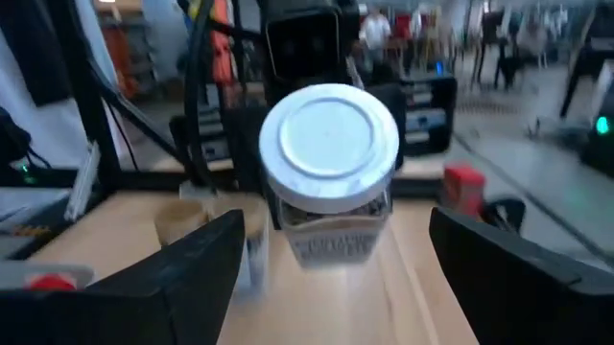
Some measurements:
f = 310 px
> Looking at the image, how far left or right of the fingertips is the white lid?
0.3 cm to the left
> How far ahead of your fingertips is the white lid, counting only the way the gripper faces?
0.9 cm
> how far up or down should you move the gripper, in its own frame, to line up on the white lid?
3.0 cm up
